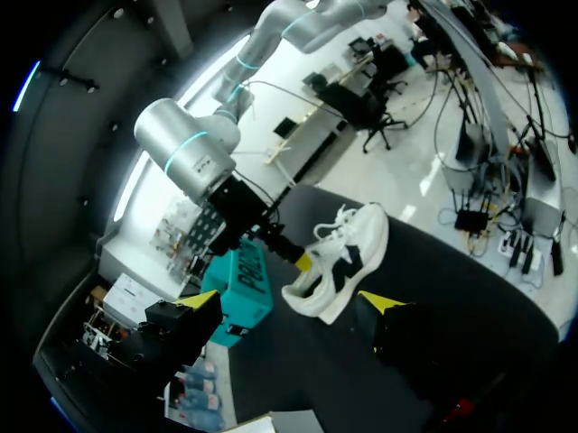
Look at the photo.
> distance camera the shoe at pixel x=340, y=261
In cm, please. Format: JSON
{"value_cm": 35}
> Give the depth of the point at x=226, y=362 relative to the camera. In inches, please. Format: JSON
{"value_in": 72}
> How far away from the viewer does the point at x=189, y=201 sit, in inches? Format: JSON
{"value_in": 112}
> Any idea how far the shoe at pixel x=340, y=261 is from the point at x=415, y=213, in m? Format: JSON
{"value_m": 1.13}
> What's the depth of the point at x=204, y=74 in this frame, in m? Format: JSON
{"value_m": 2.03}
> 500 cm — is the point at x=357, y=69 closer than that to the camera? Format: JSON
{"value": true}
